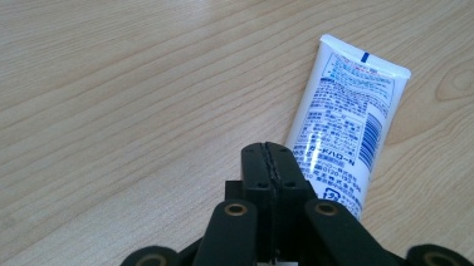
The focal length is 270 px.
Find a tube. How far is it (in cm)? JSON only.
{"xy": [347, 119], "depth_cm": 13.6}
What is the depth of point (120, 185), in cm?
13.6
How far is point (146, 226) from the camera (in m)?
0.129
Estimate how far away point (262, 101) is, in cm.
16.4
